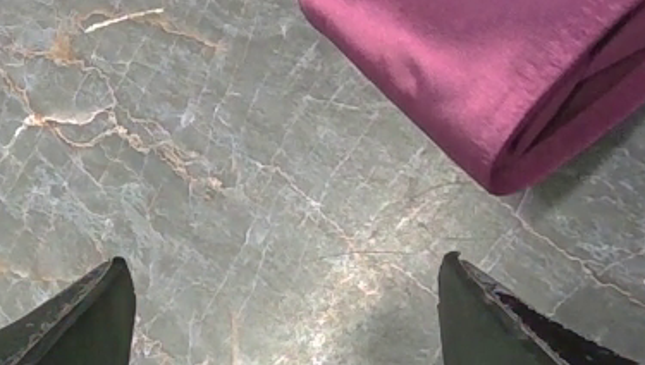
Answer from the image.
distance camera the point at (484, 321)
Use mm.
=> Roughly 117 mm.
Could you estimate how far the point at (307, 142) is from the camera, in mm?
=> Roughly 217 mm.
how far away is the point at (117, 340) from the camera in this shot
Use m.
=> Roughly 0.133 m.
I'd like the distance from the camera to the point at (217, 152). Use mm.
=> Roughly 229 mm.
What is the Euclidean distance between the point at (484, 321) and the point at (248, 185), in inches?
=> Roughly 4.6 in.
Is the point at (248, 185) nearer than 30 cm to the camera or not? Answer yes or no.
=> Yes.
